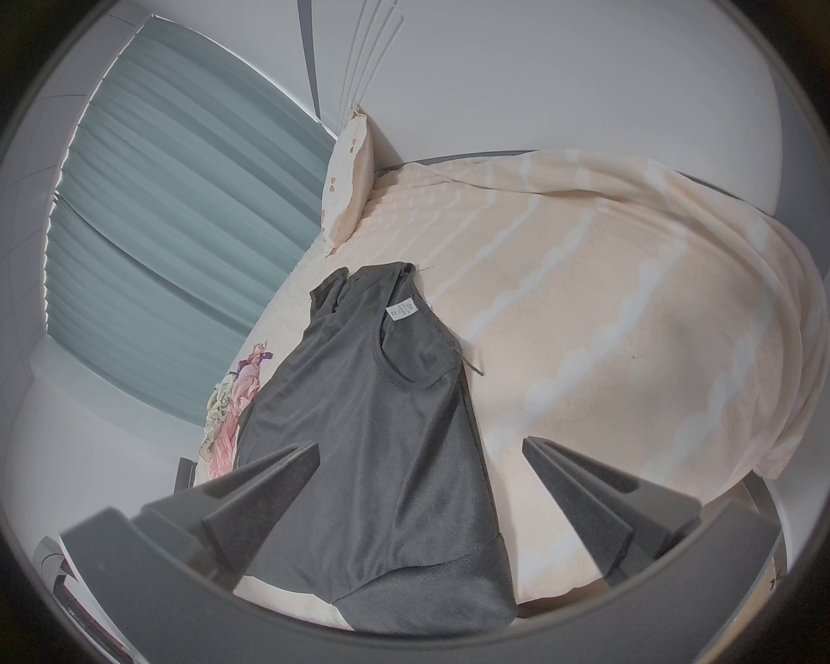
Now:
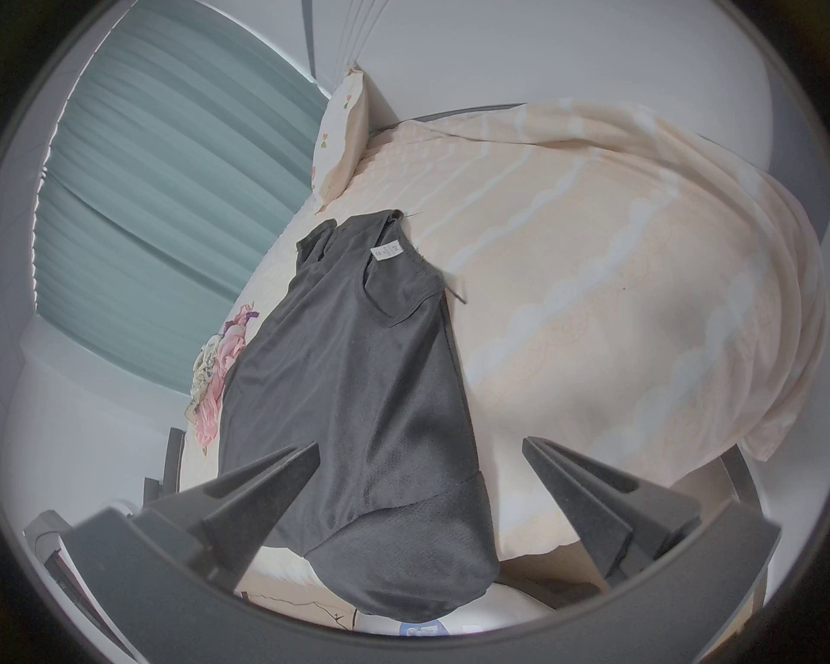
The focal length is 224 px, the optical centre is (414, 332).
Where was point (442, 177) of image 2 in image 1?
[450, 228]
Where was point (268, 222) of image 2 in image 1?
[277, 258]
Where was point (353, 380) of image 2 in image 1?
[376, 443]
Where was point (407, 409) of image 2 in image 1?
[431, 478]
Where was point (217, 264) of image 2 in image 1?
[229, 299]
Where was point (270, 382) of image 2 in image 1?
[289, 431]
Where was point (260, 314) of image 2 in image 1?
[273, 356]
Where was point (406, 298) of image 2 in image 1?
[424, 363]
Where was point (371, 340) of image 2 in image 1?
[392, 404]
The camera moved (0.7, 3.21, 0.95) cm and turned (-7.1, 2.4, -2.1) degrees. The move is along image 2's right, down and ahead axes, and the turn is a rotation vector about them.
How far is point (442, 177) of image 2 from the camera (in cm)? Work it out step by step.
In image 1: (450, 228)
Lens distortion: too large to triangulate
Depth ≈ 27.2 cm
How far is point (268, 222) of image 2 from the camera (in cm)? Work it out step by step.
In image 1: (277, 258)
Lens distortion: too large to triangulate
Depth ≈ 132.5 cm
